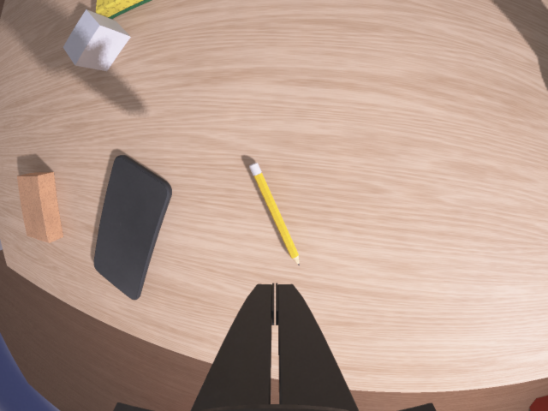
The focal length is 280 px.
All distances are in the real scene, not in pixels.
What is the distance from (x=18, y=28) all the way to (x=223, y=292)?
0.55m

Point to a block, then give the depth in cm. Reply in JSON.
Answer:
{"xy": [95, 41], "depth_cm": 18.9}

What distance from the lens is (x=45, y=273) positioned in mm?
346

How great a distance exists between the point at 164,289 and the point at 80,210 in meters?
0.15

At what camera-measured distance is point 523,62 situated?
0.488 feet

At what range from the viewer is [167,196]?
0.794 feet

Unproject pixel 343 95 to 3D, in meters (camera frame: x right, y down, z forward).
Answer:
(0.054, -0.085, 0.197)

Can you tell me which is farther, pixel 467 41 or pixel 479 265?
pixel 479 265

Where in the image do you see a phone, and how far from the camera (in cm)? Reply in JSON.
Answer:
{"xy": [130, 224], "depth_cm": 26.0}

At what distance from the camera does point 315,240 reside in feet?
0.75

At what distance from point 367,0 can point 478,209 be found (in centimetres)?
19.6

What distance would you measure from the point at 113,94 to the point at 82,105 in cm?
5.4

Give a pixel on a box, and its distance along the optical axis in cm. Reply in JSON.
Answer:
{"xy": [40, 205], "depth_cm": 26.8}

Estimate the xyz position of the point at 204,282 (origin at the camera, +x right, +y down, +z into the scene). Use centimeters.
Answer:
(-7.0, 7.7, 26.5)

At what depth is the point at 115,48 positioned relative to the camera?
0.22m

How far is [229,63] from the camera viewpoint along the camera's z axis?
0.686 feet

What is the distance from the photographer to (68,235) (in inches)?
11.93

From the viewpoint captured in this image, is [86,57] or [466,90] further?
[86,57]

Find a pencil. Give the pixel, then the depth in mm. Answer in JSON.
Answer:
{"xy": [274, 211], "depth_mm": 224}

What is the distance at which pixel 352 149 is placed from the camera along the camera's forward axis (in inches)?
8.09

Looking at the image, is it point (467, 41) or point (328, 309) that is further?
point (328, 309)
